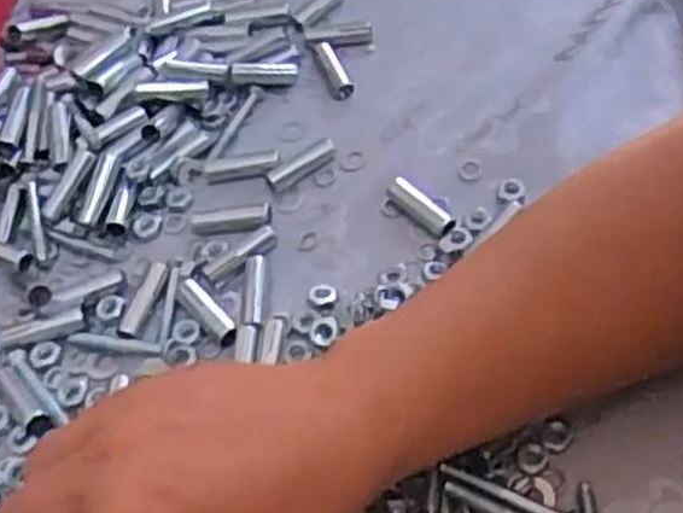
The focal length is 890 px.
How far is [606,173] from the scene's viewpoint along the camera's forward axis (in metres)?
0.353

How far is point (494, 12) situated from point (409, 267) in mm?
187

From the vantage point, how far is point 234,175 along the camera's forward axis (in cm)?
47.4

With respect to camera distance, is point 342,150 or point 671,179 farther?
point 342,150

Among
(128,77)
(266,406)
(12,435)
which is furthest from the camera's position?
(128,77)

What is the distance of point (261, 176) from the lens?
472mm

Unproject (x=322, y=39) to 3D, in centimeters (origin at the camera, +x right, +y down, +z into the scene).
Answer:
(-1.1, -12.8, 52.2)

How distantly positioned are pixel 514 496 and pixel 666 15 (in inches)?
12.01

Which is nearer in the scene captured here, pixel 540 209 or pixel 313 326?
pixel 540 209

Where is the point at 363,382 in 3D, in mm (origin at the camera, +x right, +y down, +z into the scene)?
(8, 45, 322)

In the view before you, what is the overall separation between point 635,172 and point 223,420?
18.4 cm

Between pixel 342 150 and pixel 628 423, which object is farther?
pixel 342 150

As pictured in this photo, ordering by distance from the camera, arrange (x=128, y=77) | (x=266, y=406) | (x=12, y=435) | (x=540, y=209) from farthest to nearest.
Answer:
(x=128, y=77), (x=12, y=435), (x=540, y=209), (x=266, y=406)

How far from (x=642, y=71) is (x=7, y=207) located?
13.89 inches

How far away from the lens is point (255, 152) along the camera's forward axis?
483 millimetres

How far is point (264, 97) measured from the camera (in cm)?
50.7

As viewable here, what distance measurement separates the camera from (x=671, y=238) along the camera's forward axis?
1.088 feet

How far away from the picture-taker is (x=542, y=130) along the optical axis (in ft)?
1.514

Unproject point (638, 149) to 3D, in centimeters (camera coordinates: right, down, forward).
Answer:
(12.2, -4.4, 35.7)

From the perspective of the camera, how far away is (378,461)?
31.6 cm

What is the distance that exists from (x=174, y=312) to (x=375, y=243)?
0.333ft

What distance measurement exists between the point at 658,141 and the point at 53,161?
0.316 meters

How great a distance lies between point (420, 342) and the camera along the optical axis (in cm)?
33.1
